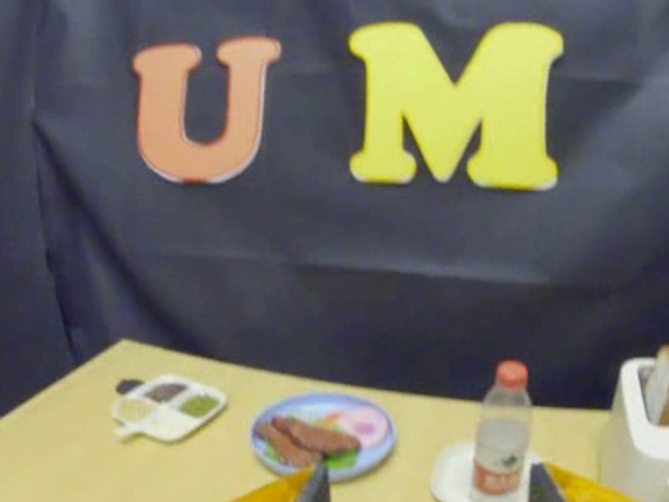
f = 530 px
Estimate the camera's range to the wooden table near [64, 491].
Answer:
It's roughly 22.5 in from the lens.
Estimate the true distance between the small white divided dish near [171, 407] and the red cap near [512, 376].
Answer:
About 21.1 in, straight-line.
How far are pixel [133, 112] and the wooden table near [64, 491] from each other?
Answer:
It's about 33.3 in.
How far away does pixel [304, 64] sit from the point where this was shot?
Answer:
Around 35.6 in.
